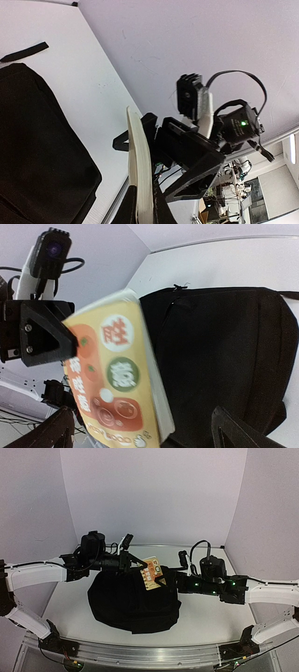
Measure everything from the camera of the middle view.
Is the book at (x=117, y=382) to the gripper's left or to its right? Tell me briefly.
Compared with the jaws, the book at (x=117, y=382) is off to the left.
